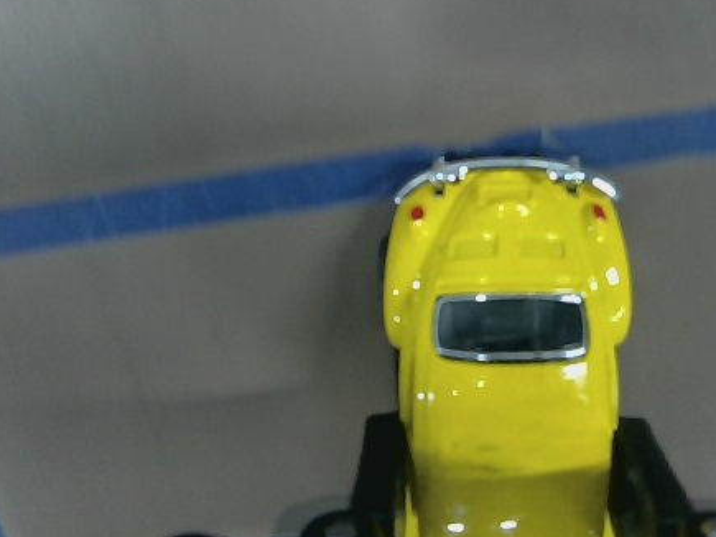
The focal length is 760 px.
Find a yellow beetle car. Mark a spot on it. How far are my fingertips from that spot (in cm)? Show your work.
Where the fingertips would meet: at (504, 462), depth ≈ 16.0 cm
Yellow beetle car: at (509, 277), depth ≈ 13.7 cm
Forward = object depth − fingertip depth = 13.7 − 16.0 = -2.3 cm
Right of the fingertips ≈ -0.1 cm
Down from the fingertips ≈ -4.2 cm
Straight-line distance = √(forward² + right² + down²) = √((-2.3)² + (-0.1)² + (-4.2)²) = 4.8 cm
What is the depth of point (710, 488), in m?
0.188
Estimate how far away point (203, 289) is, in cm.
16.9
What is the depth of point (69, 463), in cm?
18.5
